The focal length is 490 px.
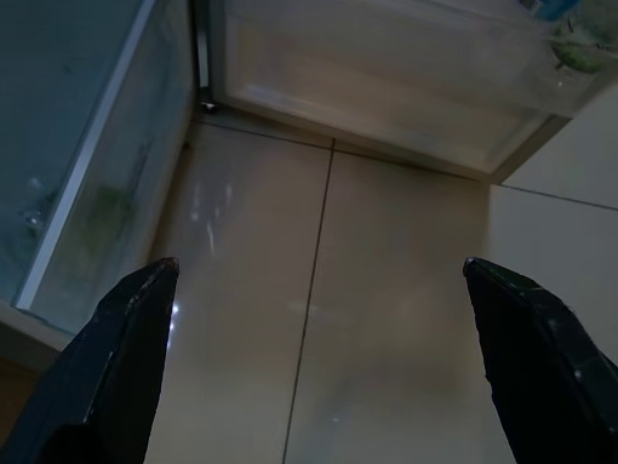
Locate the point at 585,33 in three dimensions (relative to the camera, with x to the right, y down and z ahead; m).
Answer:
(0.246, -0.177, 0.434)

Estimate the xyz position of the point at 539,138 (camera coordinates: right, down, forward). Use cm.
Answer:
(32.1, -13.0, 68.3)

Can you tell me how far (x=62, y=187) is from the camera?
407mm

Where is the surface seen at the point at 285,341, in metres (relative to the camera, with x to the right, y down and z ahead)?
(-0.036, 0.162, 0.728)

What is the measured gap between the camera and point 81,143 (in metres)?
0.417

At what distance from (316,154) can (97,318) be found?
2.505 ft

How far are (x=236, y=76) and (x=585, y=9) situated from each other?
469 mm

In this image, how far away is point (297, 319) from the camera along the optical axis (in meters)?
0.738

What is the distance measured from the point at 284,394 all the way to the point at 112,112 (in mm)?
456

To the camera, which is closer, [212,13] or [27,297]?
[27,297]

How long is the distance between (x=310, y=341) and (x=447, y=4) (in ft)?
1.597

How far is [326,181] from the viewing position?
81.2cm

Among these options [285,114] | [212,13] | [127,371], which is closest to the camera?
[127,371]

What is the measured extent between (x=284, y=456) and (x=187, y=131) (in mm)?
519

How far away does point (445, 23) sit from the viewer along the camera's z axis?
1.540 ft

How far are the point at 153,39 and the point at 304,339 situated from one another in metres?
0.461

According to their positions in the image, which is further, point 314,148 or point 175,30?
point 314,148

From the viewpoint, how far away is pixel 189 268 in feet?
2.366

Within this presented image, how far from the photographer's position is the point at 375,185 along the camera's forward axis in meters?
0.825

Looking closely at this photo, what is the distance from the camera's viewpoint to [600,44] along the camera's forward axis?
43.8 cm

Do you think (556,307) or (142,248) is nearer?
(556,307)

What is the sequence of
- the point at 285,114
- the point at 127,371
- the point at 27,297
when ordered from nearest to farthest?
1. the point at 127,371
2. the point at 27,297
3. the point at 285,114

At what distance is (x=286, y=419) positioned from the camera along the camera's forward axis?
0.687 metres
